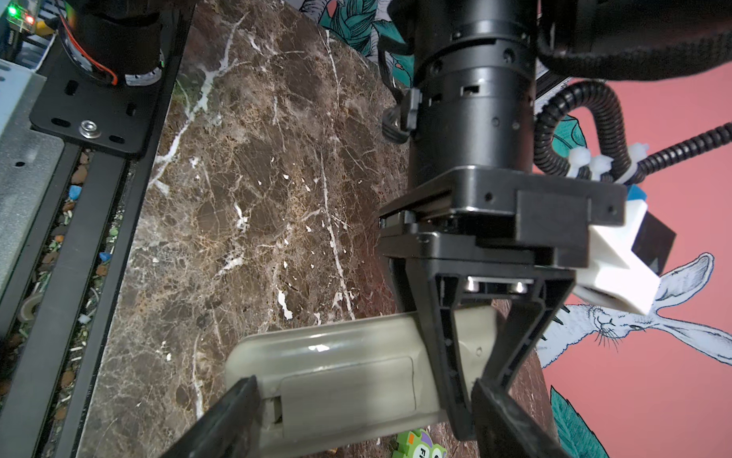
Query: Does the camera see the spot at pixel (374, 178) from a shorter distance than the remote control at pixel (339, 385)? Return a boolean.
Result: false
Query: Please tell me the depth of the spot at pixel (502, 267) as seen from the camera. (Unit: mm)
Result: I'd estimate 102 millimeters.
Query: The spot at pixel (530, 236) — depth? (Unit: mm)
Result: The camera is 84 millimeters from the spot at pixel (530, 236).
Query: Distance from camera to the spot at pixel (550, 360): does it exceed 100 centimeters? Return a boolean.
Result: false
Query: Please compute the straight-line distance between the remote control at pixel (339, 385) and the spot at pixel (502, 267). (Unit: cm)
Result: I get 7.8 centimeters.
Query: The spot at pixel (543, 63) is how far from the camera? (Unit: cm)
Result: The depth is 11.9 centimeters.
